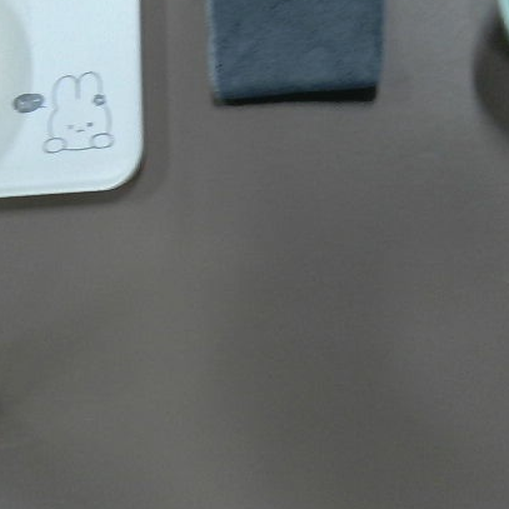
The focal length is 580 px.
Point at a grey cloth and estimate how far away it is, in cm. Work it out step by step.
Position in the image: (294, 14)
Endpoints: (210, 26), (382, 26)
Size in pixels = 382 - 210 = 172 px
Actual size ≈ 12.6 cm
Distance = focal length * actual size / size in pixels = 580 * 12.6 / 172 = 42.5 cm
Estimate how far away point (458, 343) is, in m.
0.384
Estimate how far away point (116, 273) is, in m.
0.443
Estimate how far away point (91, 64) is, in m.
0.461
